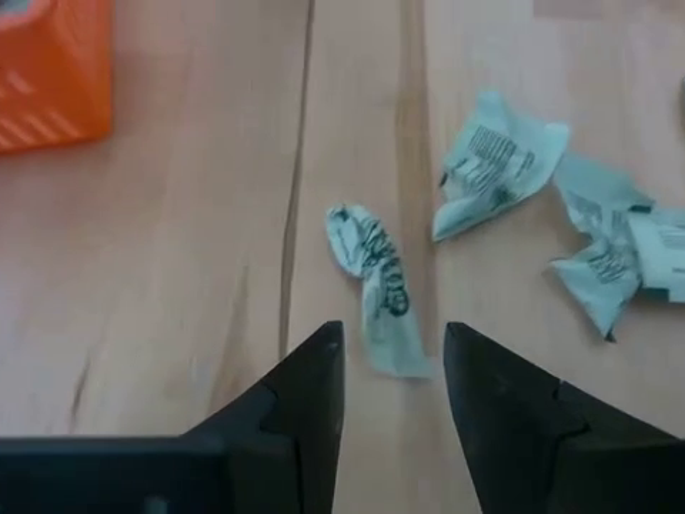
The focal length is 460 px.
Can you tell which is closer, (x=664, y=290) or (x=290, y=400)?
(x=290, y=400)

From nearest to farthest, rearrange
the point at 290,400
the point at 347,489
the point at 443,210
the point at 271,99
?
the point at 290,400, the point at 347,489, the point at 443,210, the point at 271,99

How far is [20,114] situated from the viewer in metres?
0.135

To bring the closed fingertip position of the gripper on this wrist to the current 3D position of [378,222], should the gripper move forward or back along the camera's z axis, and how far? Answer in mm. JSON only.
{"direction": "forward", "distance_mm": 25}

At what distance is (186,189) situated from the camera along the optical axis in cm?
15.1

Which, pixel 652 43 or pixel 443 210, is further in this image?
pixel 652 43

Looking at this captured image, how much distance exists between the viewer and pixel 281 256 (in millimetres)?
142

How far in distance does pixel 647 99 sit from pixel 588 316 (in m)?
0.089

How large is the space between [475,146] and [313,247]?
63 mm

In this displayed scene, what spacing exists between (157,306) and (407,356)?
0.074 m

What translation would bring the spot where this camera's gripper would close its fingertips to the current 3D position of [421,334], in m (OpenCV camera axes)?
(0.010, 0.002, 0.023)

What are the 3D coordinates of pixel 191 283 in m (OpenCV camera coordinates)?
(-0.045, 0.008, 0.139)

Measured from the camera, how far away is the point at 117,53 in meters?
0.173

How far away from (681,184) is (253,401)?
0.158 m

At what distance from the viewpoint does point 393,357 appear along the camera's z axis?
125mm

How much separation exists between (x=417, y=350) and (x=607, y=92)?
0.120 m

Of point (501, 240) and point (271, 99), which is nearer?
point (501, 240)

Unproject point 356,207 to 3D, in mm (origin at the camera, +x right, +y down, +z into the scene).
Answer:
(4, -15, 138)

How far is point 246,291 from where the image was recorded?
138mm

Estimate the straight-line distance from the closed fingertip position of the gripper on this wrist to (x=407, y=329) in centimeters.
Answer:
2.1

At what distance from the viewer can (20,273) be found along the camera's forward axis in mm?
140

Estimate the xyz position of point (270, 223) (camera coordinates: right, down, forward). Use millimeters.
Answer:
(-23, -10, 146)

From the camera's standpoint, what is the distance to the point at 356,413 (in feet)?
0.407

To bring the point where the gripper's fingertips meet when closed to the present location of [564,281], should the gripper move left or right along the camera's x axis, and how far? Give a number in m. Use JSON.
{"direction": "right", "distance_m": 0.052}

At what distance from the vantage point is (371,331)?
0.409 ft

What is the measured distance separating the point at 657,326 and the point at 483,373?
0.279 feet

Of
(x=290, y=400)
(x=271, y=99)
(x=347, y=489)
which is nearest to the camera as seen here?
(x=290, y=400)
